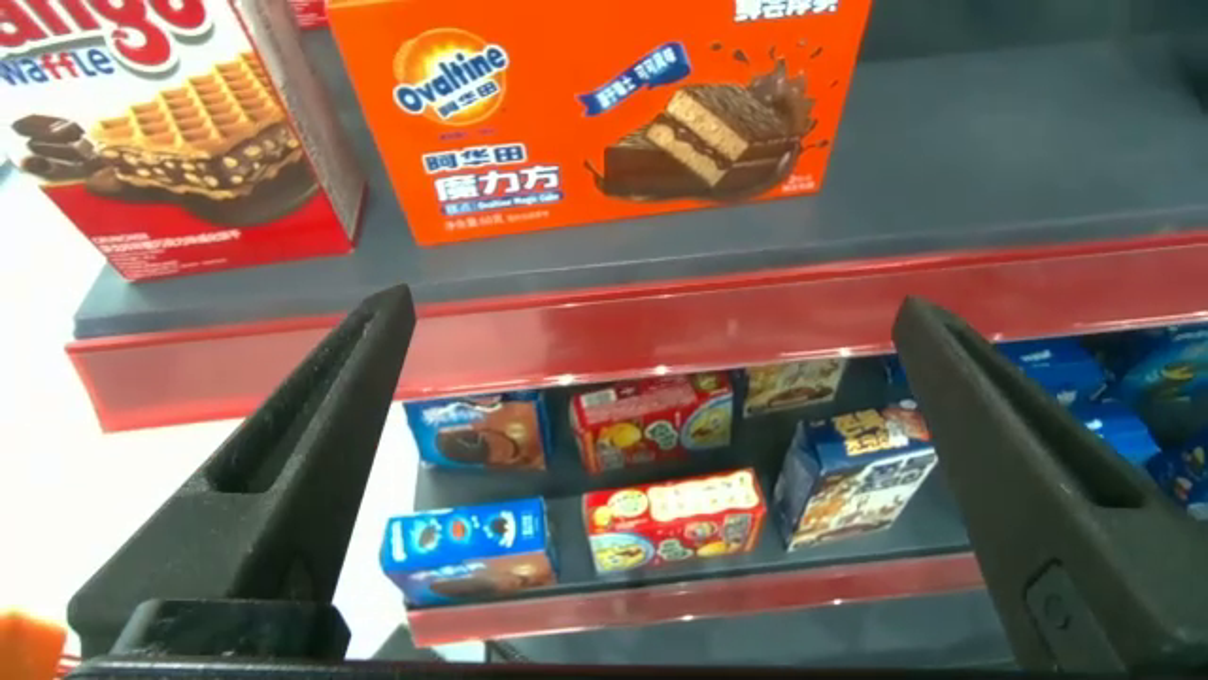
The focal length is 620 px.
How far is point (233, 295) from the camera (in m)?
0.251
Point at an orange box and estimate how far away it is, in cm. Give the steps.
Position in the image: (604, 114)
Opposite edges: (369, 122), (838, 122)
Apparent size = 838 - 369 = 469 px
Actual size: about 17.5 cm
Distance = focal length * actual size / apparent size = 620 * 17.5 / 469 = 23.1 cm
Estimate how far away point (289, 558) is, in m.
0.078
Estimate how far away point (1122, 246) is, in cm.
24.9
